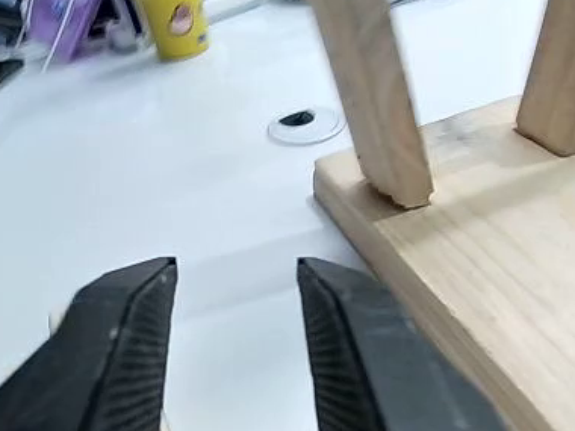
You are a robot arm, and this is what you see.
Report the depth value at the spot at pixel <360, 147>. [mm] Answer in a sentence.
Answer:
It's 223mm away.
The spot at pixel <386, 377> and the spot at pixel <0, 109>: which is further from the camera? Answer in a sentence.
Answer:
The spot at pixel <0, 109> is deeper.
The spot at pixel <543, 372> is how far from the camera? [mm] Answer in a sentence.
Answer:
The depth is 152mm.
